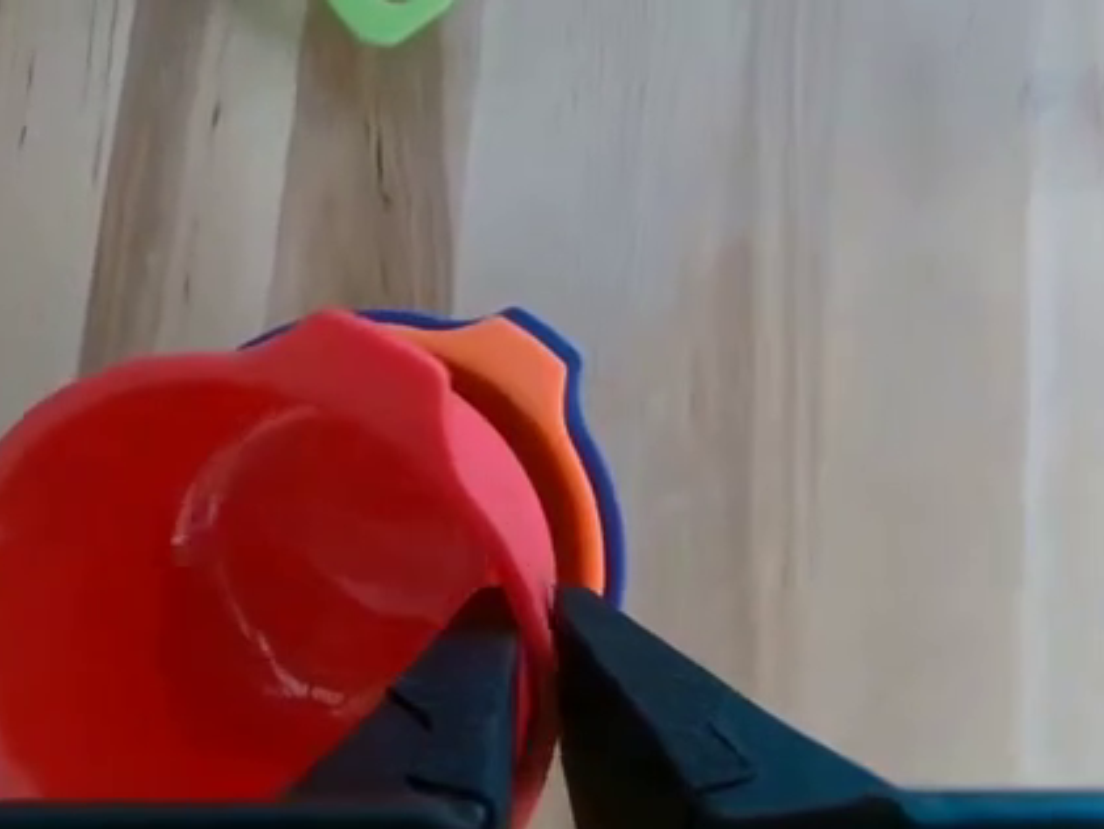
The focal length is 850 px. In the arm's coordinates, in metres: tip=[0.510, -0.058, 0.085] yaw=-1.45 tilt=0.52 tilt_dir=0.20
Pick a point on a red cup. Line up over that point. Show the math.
Red cup: pixel (218, 539)
Going straight down, the gripper lands at: (523, 615)
Offset right in the picture ≈ -0.046 m
Offset up in the picture ≈ 0.012 m
Picture right, in the arm's axes = (cos(yaw), sin(yaw)) = (cos(-1.45), sin(-1.45)) = (0.121, -0.993)
Picture up, in the arm's axes = (-sin(yaw), cos(yaw)) = (0.993, 0.121)
Move = offset right × picture right + offset up × picture up = -0.046 × (0.121, -0.993) + 0.012 × (0.993, 0.121) = (0.006, 0.047) m
Goal = tip + move = (0.510, -0.058) + (0.006, 0.047) = (0.516, -0.011) m
Length of the move = √(0.006² + 0.047²) = 0.047 m
Already lined up (within 0.02 m)? 0.047 ≥ 0.02, so no
